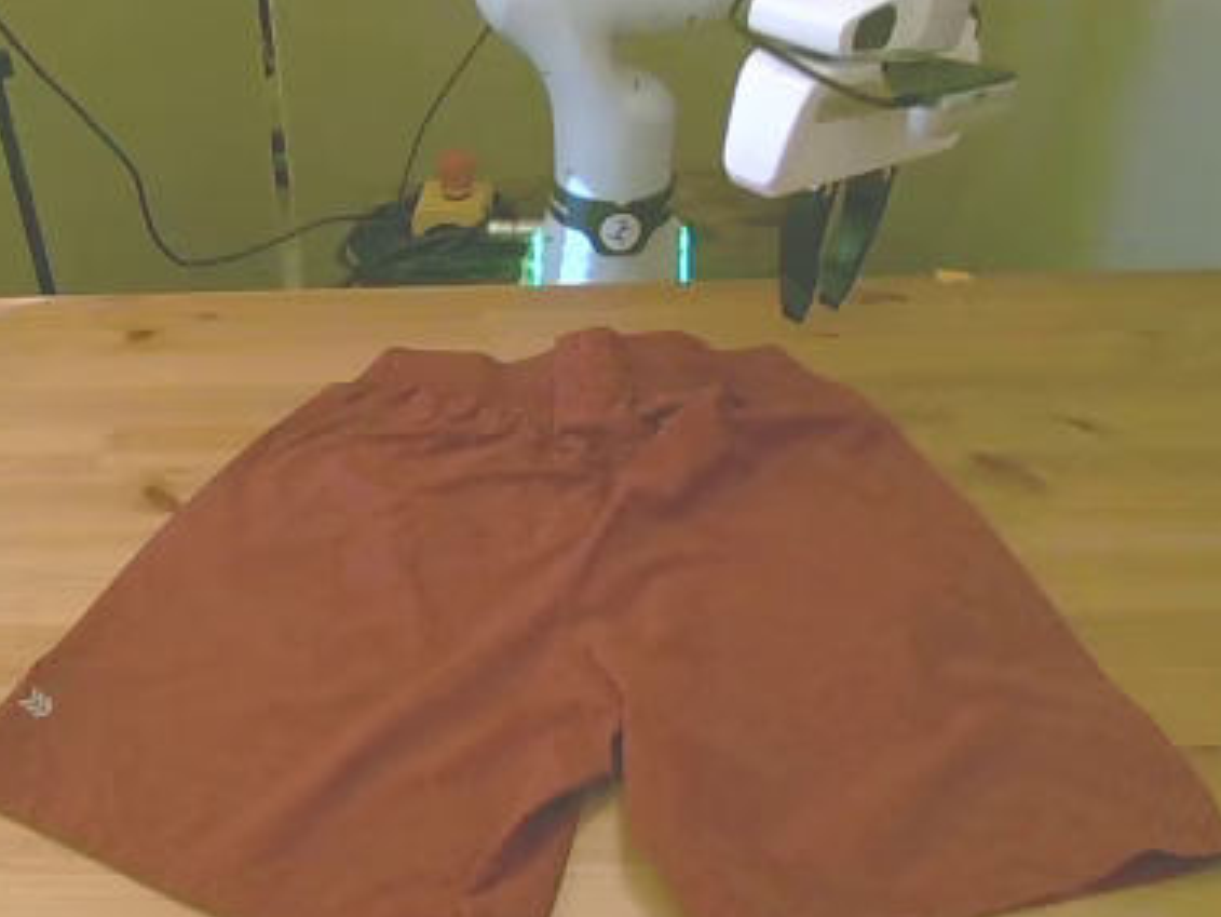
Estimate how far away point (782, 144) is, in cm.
67.3
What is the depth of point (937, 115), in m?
0.763
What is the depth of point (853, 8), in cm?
65.8
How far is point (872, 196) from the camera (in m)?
0.770
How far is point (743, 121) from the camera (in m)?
0.688
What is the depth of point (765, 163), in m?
0.682
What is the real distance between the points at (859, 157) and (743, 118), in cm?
8.8
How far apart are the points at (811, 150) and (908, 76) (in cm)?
7.1
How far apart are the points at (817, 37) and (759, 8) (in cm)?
4.2
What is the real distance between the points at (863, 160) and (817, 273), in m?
0.074
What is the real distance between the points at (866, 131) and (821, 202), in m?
0.047
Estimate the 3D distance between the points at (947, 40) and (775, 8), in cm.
9.8
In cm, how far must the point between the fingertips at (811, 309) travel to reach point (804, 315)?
2.3
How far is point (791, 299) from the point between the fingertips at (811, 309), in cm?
2.5
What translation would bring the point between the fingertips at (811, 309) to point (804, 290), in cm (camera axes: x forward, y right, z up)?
-2.9, -1.3, 1.0
